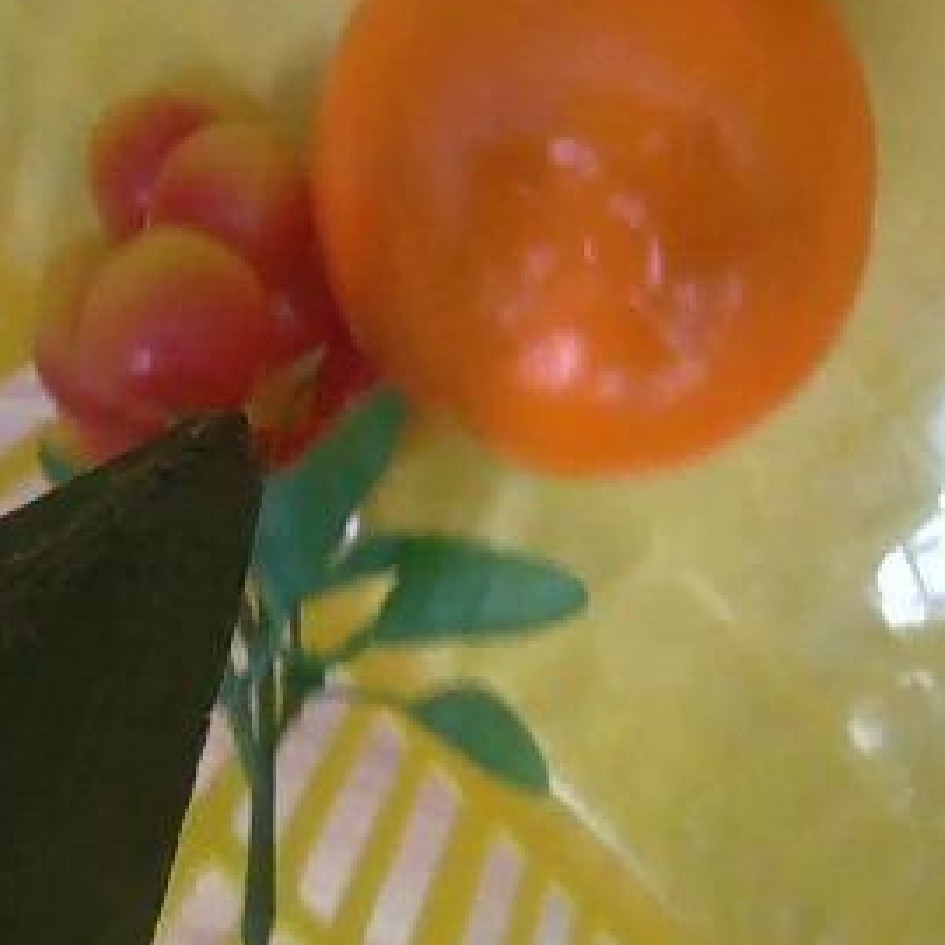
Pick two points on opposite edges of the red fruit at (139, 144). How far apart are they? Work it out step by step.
Actual span ≈ 2.1 cm
Opposite edges: (98, 207), (173, 93)
Span in pixels = √((173 − 98)² + (207 − 93)²) = 136 px
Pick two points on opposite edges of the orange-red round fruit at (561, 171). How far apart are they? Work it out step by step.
Actual span ≈ 7.5 cm
Opposite edges: (316, 171), (873, 171)
Span in pixels = 873 − 316 = 557 px
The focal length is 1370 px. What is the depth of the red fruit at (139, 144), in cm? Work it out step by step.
Depth = focal length × actual span ÷ span in pixels = 1370 × 2.1 ÷ 136 = 21.2 cm
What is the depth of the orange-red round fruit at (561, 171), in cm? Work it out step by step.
Depth = focal length × actual span ÷ span in pixels = 1370 × 7.5 ÷ 557 = 18.4 cm
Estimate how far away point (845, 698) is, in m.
0.254
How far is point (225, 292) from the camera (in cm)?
17.6
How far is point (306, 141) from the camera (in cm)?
22.9
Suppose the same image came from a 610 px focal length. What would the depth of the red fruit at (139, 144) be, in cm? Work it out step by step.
Depth = focal length × actual span ÷ span in pixels = 610 × 2.1 ÷ 136 = 9.4 cm
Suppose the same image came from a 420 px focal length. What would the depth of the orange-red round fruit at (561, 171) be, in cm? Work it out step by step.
Depth = focal length × actual span ÷ span in pixels = 420 × 7.5 ÷ 557 = 5.7 cm
